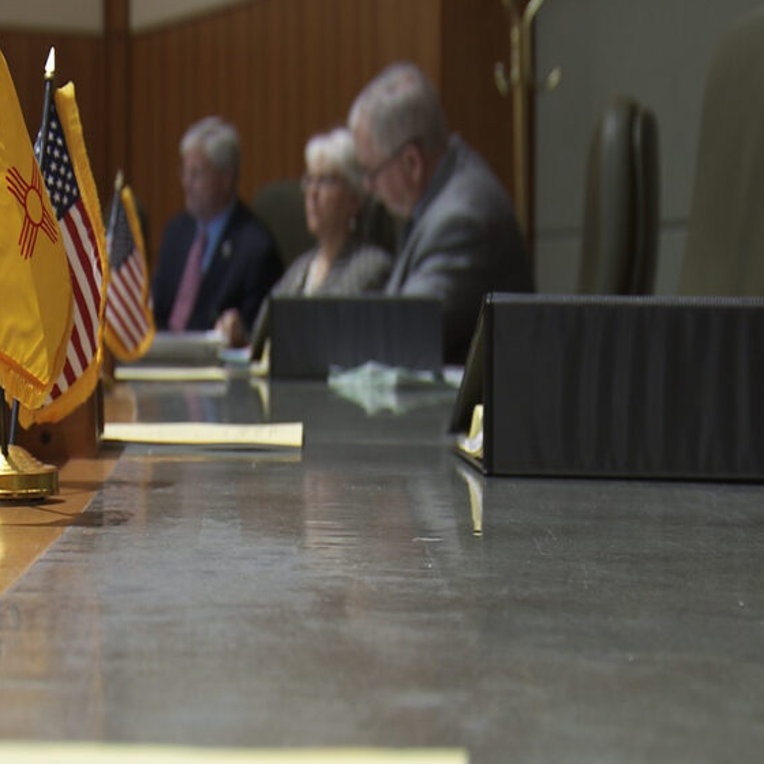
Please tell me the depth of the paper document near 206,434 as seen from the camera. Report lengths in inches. Roughly 71.7 inches.
